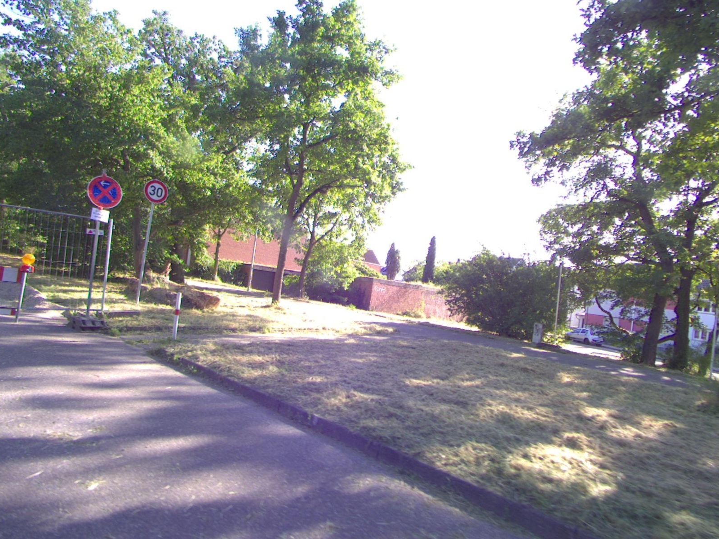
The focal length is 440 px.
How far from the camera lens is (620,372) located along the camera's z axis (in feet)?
39.3

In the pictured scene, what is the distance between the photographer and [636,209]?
19.5 meters

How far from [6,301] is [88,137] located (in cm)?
566

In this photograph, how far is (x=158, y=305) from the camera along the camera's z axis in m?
12.8

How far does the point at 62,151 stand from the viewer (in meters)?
16.1

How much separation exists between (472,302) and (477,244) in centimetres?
275

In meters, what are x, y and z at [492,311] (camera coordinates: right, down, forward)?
(6.59, 2.03, 21.57)

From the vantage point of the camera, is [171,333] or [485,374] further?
[171,333]

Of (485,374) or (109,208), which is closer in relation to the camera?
(485,374)

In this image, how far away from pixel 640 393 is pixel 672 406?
113 centimetres

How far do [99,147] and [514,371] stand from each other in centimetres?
1412

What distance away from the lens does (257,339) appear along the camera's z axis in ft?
32.8

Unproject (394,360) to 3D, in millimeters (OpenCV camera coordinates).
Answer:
(684, 1688, 8437)

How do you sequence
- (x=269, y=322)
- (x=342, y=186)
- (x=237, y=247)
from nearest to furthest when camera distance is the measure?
(x=269, y=322), (x=342, y=186), (x=237, y=247)

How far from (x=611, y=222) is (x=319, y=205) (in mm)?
16370

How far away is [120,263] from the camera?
19.8 meters

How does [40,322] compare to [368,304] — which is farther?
[368,304]

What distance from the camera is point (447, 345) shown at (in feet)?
41.7

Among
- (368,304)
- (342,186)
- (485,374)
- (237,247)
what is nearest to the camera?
(485,374)

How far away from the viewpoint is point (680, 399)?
27.5 ft

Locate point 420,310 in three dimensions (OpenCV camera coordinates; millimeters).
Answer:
(4618, 2956, 32994)

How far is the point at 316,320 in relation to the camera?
48.1ft

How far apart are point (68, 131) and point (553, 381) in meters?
16.0
